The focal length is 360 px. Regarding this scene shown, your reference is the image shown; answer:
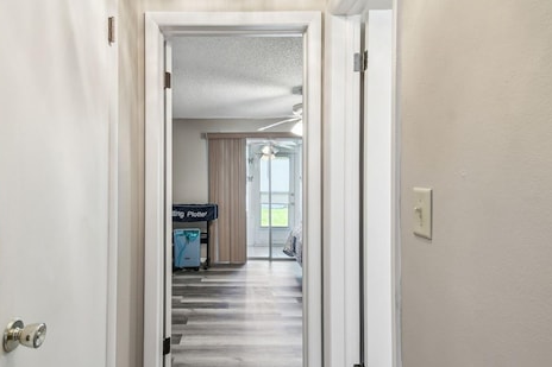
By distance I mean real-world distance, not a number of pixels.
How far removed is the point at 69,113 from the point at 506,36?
3.53ft

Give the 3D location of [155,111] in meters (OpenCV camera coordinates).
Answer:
(-0.61, -0.37, 1.78)

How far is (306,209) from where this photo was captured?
1.86 meters

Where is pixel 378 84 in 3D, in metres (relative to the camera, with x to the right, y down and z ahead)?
(0.45, -0.44, 1.69)

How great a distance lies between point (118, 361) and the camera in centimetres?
147

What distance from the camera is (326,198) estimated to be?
1.79 meters

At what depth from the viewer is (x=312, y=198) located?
1833mm

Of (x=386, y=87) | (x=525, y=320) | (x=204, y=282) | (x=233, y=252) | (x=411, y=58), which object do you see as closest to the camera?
(x=525, y=320)

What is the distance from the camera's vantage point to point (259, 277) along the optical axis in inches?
200

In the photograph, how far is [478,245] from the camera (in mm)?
767

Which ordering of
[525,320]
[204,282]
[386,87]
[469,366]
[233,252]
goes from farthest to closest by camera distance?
[233,252]
[204,282]
[386,87]
[469,366]
[525,320]

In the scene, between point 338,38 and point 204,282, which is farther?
point 204,282

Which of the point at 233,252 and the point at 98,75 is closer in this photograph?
the point at 98,75

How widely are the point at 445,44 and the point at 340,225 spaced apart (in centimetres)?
101

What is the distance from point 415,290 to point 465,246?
0.81 ft

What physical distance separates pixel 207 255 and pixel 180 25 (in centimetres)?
435

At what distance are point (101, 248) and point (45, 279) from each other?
1.27 ft

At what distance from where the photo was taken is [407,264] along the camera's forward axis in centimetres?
105

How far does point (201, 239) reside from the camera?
566cm

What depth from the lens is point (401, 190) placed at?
1.08m

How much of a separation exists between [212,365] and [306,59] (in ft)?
6.88

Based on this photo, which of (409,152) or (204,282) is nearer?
(409,152)

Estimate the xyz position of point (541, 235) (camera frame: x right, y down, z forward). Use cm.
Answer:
(41, 8, 62)
